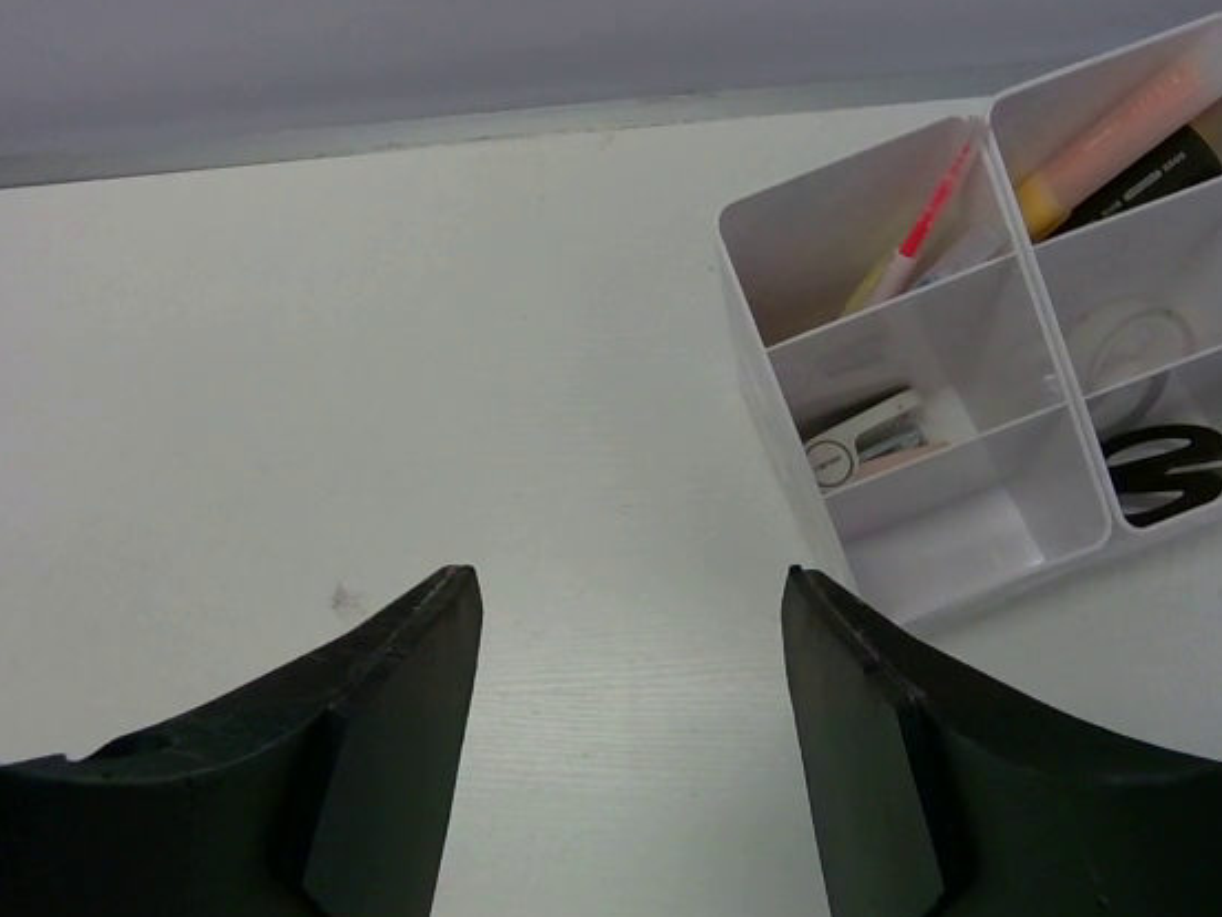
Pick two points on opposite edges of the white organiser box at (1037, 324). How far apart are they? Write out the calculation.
True span ≈ 16.0 cm
Endpoints: (963, 120), (1120, 551)
Apparent span = √((1120 - 963)² + (551 - 120)²) = 459 px
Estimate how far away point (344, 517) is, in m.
0.429
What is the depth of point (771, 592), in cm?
38.8
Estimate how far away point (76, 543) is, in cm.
44.7
